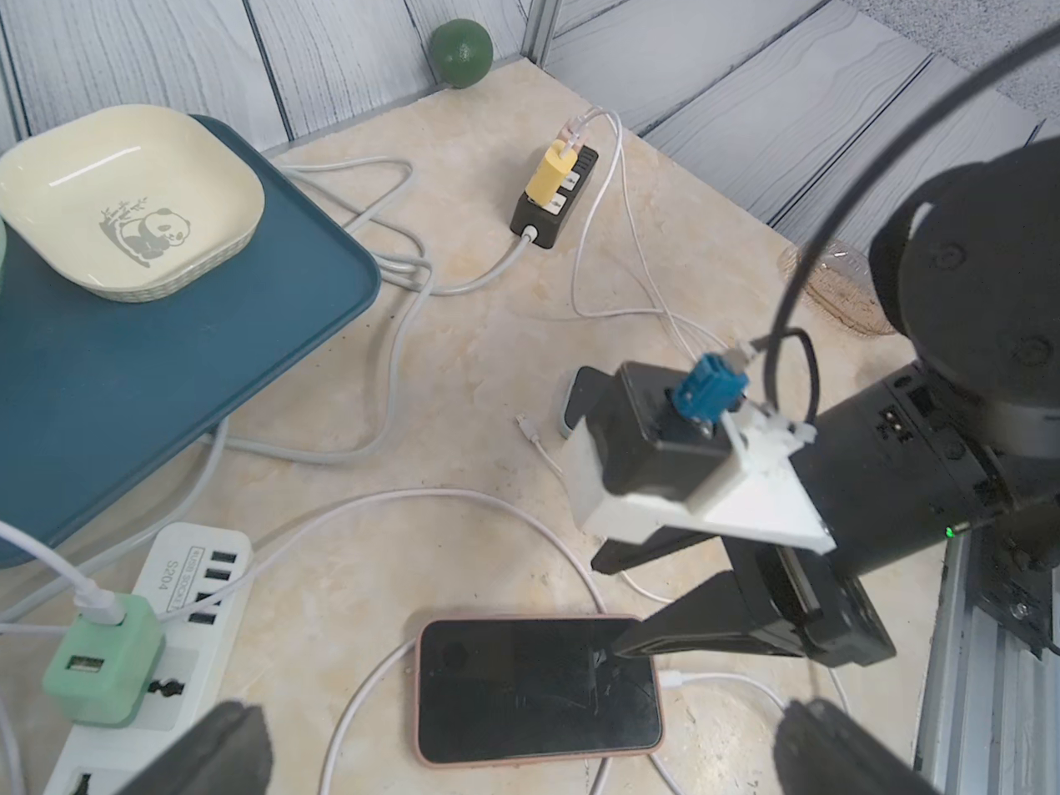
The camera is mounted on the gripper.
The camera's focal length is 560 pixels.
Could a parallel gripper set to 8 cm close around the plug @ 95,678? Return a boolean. True
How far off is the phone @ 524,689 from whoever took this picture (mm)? 323 mm.
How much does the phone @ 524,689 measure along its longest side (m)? 0.146 m.
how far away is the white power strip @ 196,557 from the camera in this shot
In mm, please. 294 mm.
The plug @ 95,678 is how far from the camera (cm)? 21.7 cm.
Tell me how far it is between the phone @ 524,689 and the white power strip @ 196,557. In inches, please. 7.6 in.
